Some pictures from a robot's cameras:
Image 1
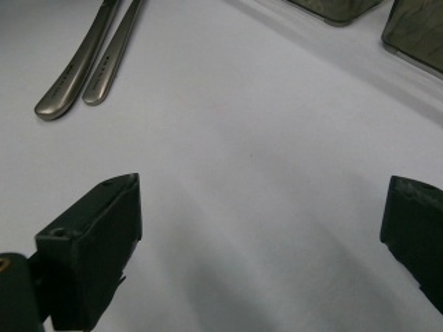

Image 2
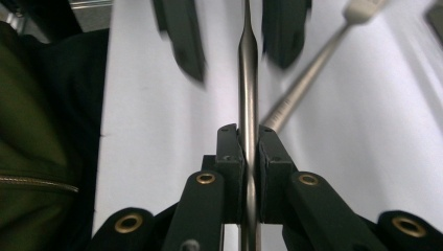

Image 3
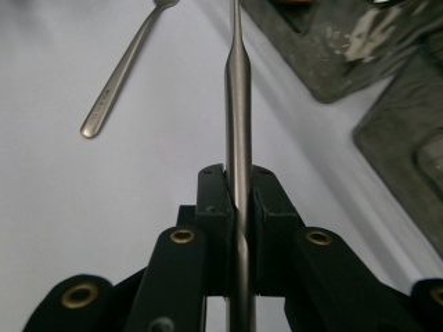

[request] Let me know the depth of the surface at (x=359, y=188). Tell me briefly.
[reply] I'd say 7.2 inches.
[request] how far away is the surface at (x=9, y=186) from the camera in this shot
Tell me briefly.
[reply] The camera is 7.3 inches from the surface at (x=9, y=186).
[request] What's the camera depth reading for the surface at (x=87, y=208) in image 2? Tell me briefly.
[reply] About 8.2 inches from the camera.
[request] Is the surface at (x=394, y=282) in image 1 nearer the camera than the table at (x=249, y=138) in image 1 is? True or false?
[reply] true
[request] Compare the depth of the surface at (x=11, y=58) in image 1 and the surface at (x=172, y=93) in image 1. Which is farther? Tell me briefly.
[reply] The surface at (x=11, y=58) in image 1, it's more distant.
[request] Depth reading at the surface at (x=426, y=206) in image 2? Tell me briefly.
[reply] Around 5.3 inches.
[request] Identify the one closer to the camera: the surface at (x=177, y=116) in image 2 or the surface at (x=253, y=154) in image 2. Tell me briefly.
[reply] The surface at (x=253, y=154) in image 2 is closer.
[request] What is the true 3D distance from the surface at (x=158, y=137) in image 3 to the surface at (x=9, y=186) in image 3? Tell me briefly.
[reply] I'd say 4.0 inches.
